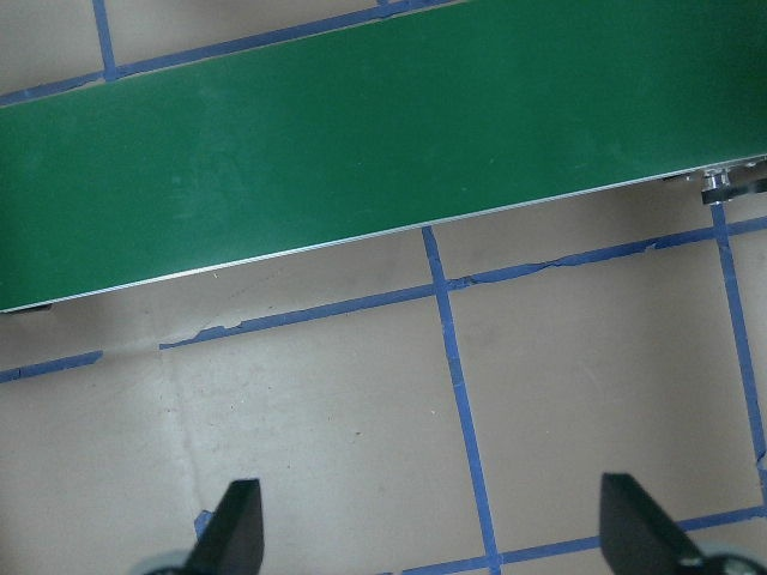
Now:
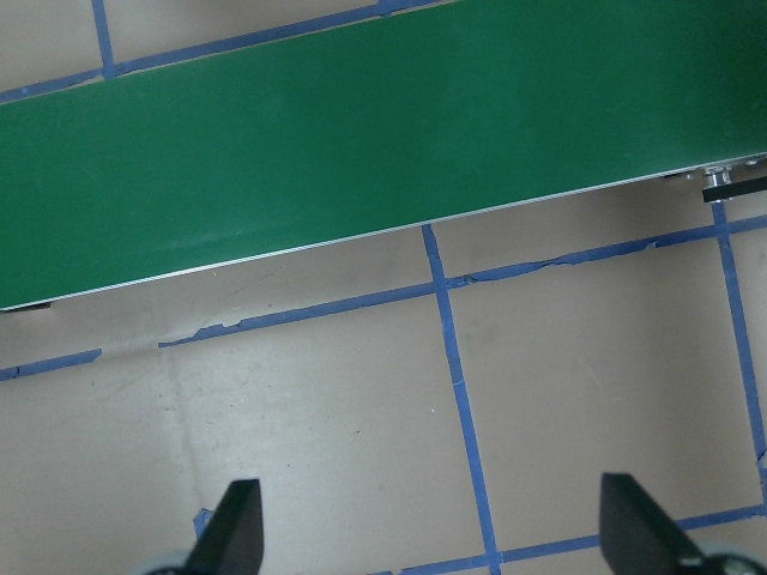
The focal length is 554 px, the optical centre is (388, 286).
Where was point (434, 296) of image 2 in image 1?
[434, 297]
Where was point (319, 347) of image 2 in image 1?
[319, 349]
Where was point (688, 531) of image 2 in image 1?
[689, 532]
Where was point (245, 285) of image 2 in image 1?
[245, 287]
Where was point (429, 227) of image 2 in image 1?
[429, 228]
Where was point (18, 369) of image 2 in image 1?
[20, 371]
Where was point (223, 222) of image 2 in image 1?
[224, 224]
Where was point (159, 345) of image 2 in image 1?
[161, 347]
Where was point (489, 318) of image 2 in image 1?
[489, 319]
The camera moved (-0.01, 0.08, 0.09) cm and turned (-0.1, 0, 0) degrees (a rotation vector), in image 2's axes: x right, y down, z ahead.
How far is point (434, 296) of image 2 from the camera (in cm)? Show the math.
Same point in image 1: (434, 297)
Lens distortion: small
Without the rotation = (434, 297) rotated by (0.1, 0, 0) degrees = (434, 296)
Parallax in x = 434 − 434 = 0 px, too small to triangulate
Depth ≈ 47.9 cm
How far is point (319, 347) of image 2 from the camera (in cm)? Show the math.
Same point in image 1: (319, 349)
Lens distortion: small
Without the rotation = (319, 349) rotated by (0.1, 0, 0) degrees = (319, 348)
Parallax in y = 348 − 347 = 1 px, too small to triangulate
Depth ≈ 48.4 cm
